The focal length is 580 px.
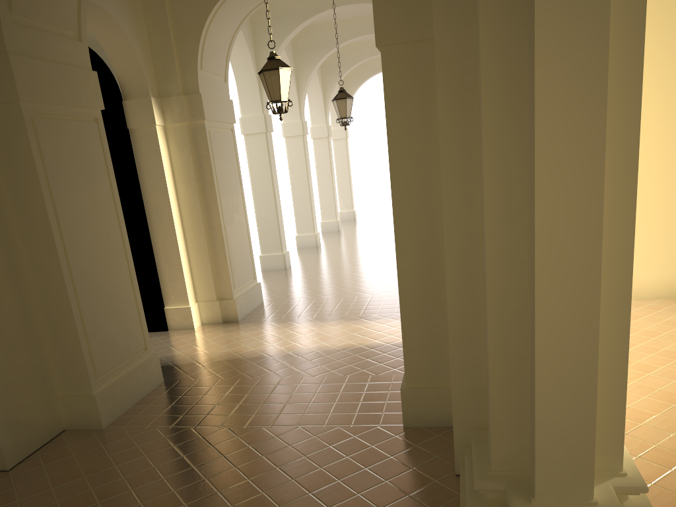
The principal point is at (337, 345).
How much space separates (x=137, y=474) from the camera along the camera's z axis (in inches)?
221

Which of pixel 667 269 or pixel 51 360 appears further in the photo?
pixel 667 269

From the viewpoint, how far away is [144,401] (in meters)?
7.48

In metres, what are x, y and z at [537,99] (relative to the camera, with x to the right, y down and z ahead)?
(1.03, -1.27, 2.98)

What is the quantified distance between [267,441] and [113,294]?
284 centimetres

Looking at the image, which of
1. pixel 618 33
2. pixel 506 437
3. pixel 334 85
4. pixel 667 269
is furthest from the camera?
pixel 334 85

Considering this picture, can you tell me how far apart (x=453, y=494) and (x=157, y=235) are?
766cm

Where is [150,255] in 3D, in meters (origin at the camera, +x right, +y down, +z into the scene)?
(-3.34, -1.62, 10.33)

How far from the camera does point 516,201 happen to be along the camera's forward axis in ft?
11.4

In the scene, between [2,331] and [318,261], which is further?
[318,261]

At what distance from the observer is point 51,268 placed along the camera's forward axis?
20.5 feet

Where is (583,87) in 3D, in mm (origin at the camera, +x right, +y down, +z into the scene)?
(1243, -1306, 2923)

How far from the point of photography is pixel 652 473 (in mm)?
4716

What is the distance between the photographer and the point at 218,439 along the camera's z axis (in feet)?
20.2

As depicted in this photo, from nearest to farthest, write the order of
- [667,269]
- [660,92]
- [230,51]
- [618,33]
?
[618,33]
[660,92]
[667,269]
[230,51]

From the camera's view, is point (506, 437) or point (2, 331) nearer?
point (506, 437)

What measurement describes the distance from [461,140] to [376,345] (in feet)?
15.6

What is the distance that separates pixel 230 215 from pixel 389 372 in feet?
16.8

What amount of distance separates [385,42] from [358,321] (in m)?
5.59

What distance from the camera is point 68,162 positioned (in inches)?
252

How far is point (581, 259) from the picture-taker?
125 inches

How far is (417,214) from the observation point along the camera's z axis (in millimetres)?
5332

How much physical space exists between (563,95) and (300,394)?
15.9ft
